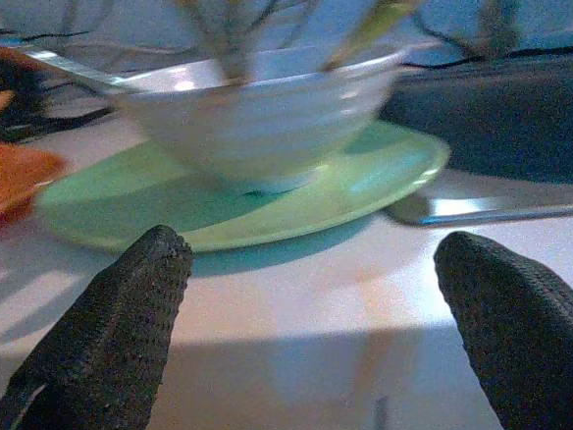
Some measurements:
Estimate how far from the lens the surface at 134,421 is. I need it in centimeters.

About 6.9 cm.

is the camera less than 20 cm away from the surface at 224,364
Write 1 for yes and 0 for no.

1

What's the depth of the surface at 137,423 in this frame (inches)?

About 2.8 in.

